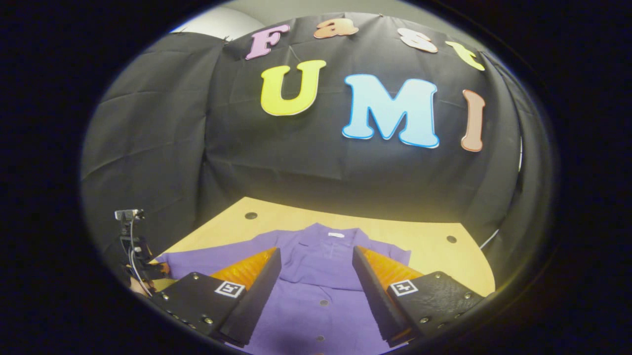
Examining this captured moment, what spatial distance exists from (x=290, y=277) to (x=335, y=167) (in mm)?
445

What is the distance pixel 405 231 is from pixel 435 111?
20.23 inches

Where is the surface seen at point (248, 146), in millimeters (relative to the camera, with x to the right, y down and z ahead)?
(-320, -189, 672)

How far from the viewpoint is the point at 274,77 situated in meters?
0.533

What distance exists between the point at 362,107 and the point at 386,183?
1.074 feet

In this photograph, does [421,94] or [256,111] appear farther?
[256,111]

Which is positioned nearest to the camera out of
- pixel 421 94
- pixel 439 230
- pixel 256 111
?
pixel 421 94

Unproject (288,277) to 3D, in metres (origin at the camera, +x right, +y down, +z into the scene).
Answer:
(-0.069, 0.262, 0.312)

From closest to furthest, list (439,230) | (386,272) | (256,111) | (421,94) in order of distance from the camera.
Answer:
(386,272) < (421,94) < (439,230) < (256,111)

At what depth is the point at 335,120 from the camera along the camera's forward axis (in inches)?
21.04

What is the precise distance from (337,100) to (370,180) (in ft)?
1.176

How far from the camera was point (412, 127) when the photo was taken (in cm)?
43.2

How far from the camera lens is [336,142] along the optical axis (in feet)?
1.831

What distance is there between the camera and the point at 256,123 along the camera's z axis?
0.623m

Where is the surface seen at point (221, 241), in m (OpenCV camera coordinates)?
(-0.305, 0.215, 0.406)

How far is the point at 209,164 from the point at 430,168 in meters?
1.113

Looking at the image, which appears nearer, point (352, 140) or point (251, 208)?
point (352, 140)

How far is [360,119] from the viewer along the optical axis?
500 mm

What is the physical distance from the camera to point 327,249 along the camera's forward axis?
0.437 meters

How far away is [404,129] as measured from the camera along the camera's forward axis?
447mm

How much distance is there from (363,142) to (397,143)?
0.406 ft

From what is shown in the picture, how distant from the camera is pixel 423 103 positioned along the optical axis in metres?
0.382

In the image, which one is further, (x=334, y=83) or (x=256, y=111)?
(x=256, y=111)
